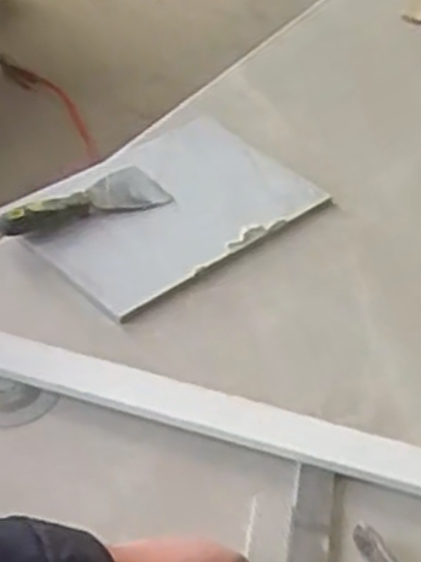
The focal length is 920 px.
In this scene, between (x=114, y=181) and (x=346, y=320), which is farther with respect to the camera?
(x=114, y=181)

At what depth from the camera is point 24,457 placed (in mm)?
756

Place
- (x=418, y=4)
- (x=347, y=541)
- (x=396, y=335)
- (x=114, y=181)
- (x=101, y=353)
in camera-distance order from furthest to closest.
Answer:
(x=418, y=4), (x=114, y=181), (x=396, y=335), (x=101, y=353), (x=347, y=541)

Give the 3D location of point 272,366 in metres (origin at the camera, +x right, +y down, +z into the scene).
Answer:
(0.056, 0.078, 0.842)

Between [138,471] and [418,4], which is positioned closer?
[138,471]

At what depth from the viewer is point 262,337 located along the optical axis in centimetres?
85.9

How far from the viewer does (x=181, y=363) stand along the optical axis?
837 mm

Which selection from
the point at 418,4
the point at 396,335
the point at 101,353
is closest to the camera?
the point at 101,353

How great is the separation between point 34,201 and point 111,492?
0.362m

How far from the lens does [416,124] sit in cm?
119.3

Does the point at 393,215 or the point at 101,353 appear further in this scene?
the point at 393,215

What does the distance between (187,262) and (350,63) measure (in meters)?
0.501

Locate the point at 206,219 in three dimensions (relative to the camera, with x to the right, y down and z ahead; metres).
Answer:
(-0.004, -0.065, 0.993)

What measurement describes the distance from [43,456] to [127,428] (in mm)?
76

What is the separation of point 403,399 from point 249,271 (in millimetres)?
199

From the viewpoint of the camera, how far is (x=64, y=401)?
2.601 feet

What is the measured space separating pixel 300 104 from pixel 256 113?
2.65 inches

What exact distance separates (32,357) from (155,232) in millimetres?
218

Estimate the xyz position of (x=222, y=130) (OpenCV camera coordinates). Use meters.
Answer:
(0.014, -0.185, 1.139)

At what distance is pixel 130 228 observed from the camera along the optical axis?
97.5cm

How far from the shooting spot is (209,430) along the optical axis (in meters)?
0.786

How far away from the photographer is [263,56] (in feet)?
4.221

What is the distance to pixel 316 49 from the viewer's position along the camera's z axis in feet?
4.283
